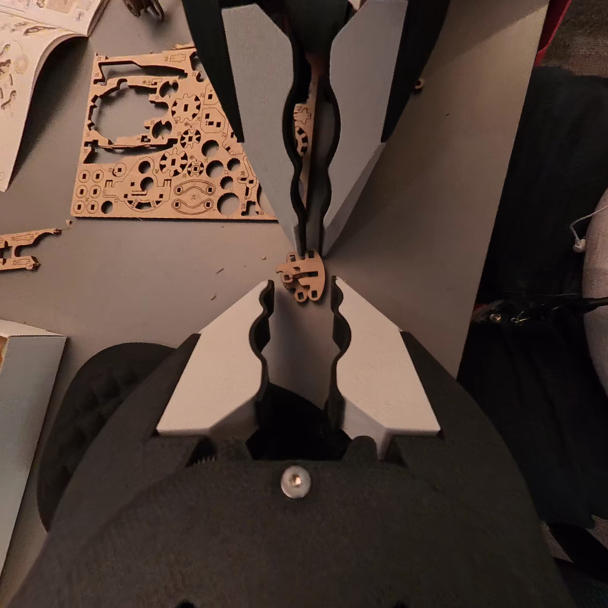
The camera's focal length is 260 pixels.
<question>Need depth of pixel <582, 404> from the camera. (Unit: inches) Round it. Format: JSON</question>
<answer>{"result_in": 9}</answer>
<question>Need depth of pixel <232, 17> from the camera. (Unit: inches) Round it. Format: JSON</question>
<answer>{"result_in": 4}</answer>
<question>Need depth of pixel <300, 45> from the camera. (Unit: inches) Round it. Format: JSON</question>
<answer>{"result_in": 5}</answer>
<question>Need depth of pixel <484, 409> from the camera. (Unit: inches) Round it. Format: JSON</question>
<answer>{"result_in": 10}</answer>
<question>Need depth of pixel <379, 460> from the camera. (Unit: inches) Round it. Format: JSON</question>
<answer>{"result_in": 3}</answer>
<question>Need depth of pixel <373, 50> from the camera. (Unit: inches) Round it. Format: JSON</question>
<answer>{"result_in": 4}</answer>
